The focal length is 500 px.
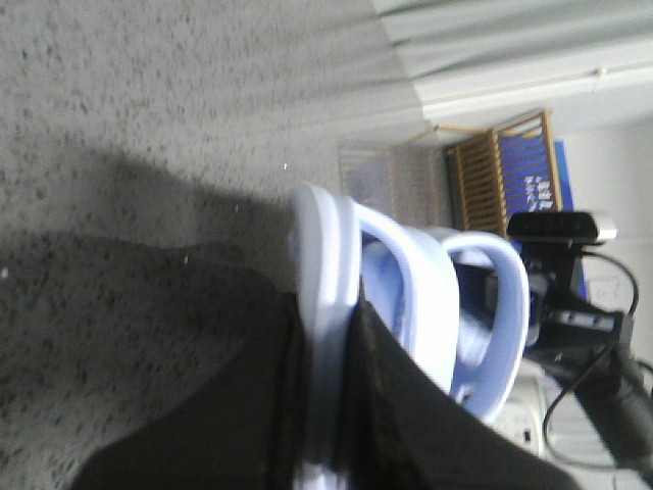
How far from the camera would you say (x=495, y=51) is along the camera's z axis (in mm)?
855

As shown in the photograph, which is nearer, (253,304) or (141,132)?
(141,132)

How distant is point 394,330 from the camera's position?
0.194m

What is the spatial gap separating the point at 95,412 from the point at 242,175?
13.5 cm

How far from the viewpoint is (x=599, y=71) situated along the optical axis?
96.8cm

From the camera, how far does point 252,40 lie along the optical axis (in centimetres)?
28.6

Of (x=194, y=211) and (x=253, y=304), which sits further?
(x=253, y=304)

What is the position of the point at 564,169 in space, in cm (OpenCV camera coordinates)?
(65.2, -14.4, 138.4)

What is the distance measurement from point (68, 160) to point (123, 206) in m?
0.025

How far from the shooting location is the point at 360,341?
0.099 m

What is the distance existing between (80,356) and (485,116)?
1.153 meters

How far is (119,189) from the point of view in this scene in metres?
0.170

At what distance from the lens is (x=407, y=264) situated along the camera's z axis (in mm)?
167

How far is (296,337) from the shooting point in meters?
0.104

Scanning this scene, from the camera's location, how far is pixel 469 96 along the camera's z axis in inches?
40.83

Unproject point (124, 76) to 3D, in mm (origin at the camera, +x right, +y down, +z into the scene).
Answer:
(-72, -52, 180)

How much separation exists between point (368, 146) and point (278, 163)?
10.09 inches

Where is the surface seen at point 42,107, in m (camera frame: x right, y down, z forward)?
(-0.081, -0.033, 0.144)

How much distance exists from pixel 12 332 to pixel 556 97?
44.53 inches

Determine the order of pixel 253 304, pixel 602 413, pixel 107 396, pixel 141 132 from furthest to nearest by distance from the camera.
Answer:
pixel 602 413 > pixel 253 304 > pixel 141 132 > pixel 107 396

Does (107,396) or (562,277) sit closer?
(107,396)

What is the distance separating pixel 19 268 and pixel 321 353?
8.4 centimetres

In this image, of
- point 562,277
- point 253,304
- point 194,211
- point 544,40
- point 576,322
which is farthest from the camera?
point 544,40
